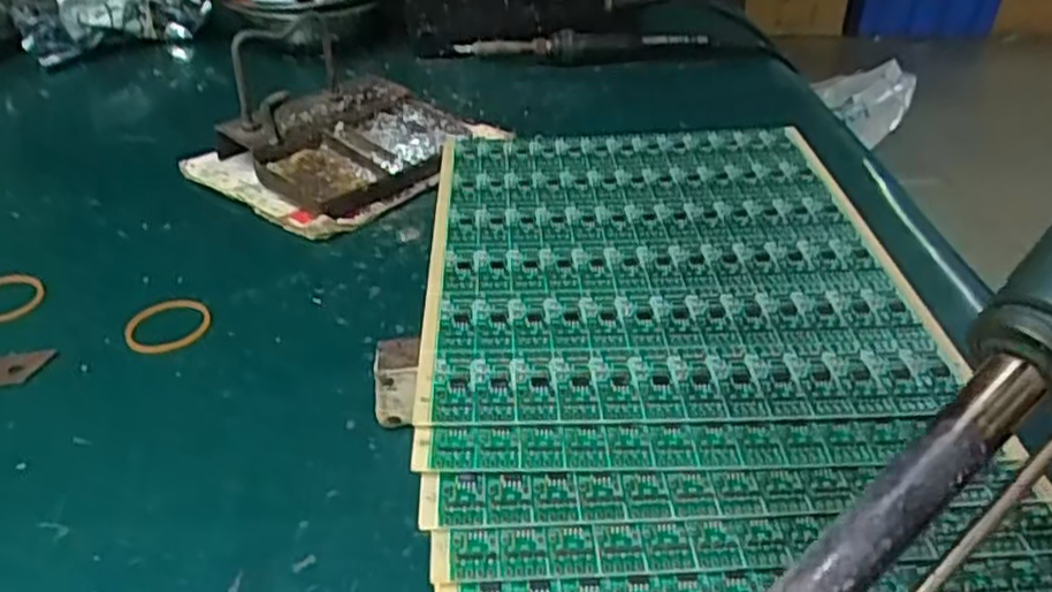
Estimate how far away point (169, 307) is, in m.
0.342
